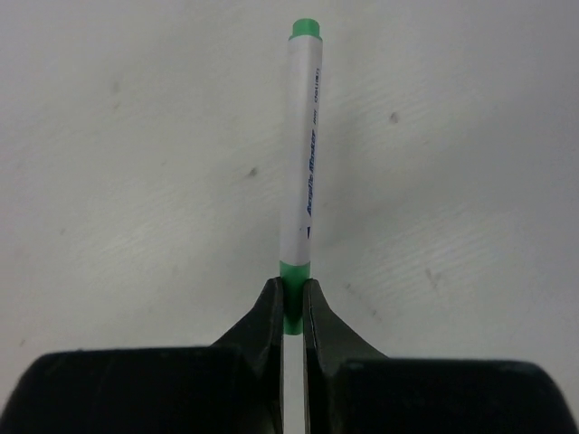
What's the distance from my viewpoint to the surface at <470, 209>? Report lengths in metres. 0.181
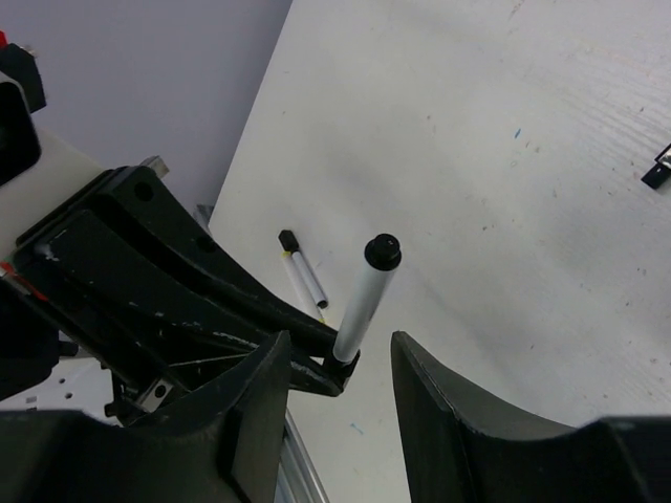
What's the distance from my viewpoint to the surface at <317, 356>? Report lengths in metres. 0.170
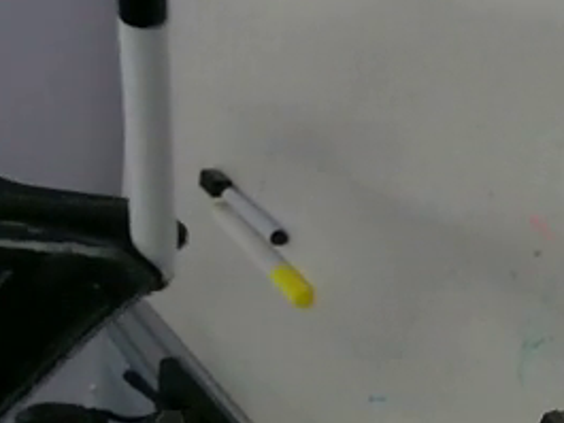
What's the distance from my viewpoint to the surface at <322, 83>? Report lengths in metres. 0.440
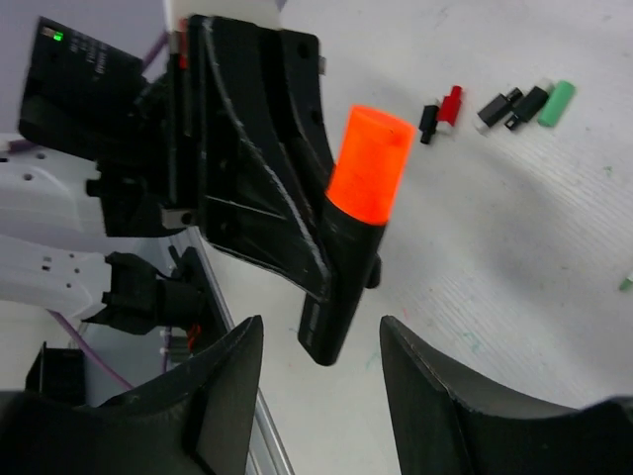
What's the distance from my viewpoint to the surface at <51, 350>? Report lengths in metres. 0.805
